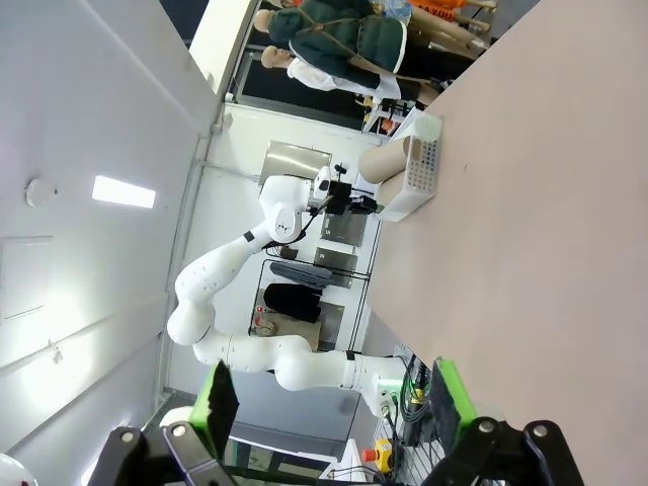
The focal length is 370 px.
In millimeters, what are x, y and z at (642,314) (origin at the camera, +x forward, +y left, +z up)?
(207, -243, -44)

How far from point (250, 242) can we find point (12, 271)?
1.53 metres

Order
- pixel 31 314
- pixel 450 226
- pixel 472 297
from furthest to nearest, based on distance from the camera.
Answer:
pixel 31 314
pixel 450 226
pixel 472 297

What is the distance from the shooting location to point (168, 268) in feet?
13.31

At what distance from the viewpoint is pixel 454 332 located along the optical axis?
1.775 ft

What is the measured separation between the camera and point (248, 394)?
156.36 inches

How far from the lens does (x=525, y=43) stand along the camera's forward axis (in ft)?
1.41

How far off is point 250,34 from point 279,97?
101.0 cm

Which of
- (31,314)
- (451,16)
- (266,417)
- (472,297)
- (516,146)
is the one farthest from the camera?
(266,417)

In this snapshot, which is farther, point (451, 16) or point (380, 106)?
point (380, 106)

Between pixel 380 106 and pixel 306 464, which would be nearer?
pixel 306 464

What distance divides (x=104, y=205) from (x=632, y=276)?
9.287ft

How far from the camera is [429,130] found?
765 mm

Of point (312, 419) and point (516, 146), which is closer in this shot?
point (516, 146)

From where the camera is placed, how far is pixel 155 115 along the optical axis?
2.68 metres

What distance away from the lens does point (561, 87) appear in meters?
0.35

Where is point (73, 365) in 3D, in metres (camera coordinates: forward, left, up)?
(2.188, 1.867, -0.790)

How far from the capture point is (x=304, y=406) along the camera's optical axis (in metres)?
4.02

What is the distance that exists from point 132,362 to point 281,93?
3561 millimetres

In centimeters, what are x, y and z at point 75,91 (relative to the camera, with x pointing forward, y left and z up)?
(156.9, 140.3, 92.8)

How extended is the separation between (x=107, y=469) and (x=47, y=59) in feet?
6.65

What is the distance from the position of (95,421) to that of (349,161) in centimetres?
392.4

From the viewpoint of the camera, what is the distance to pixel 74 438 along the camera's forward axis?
2.28 metres
